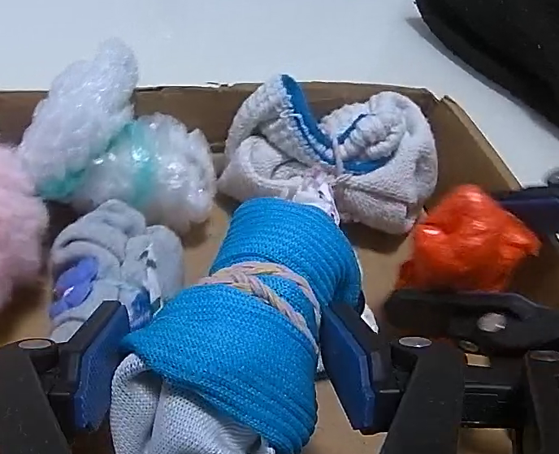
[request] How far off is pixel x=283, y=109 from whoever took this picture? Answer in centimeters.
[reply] 23.0 centimeters.
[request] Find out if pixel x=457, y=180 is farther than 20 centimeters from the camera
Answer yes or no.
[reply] Yes.
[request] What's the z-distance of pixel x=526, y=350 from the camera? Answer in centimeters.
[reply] 15.9 centimeters.
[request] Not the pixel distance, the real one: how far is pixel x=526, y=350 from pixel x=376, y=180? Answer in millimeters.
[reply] 102 millimeters.
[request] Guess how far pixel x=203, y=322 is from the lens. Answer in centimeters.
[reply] 14.0 centimeters.
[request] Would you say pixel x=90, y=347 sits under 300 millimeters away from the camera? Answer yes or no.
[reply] Yes.
